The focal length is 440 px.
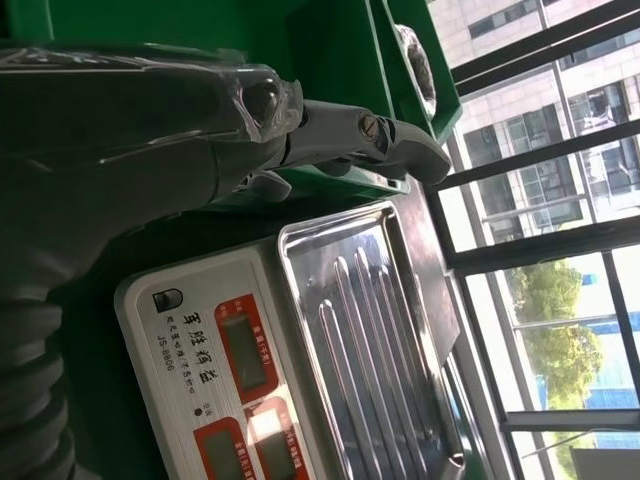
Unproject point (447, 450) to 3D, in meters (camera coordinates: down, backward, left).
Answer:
(0.237, -0.478, -0.144)

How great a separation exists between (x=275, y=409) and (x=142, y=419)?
0.086 meters

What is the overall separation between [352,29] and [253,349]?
402 mm

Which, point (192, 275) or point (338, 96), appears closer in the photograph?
point (192, 275)

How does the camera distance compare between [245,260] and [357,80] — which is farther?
[357,80]

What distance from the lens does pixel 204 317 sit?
281mm

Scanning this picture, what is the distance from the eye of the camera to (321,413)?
0.304m

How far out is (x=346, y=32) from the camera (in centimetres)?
51.8

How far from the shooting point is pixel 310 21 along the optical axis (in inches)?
21.09

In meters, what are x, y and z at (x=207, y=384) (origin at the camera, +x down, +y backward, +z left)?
(0.092, -0.276, 0.071)

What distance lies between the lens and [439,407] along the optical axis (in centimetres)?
48.5

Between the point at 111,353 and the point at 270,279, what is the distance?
0.111 m

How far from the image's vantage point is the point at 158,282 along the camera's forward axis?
0.894 feet

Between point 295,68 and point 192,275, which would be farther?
point 295,68

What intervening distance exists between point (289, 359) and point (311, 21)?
1.392ft

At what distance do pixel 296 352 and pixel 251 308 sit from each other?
4.5cm

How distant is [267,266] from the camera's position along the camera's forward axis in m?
0.302

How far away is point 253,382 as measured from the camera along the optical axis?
0.287m

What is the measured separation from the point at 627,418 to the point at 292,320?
10.690ft

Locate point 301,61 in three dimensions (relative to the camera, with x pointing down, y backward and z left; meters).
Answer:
(-0.225, -0.547, 0.023)

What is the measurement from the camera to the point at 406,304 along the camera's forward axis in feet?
1.565
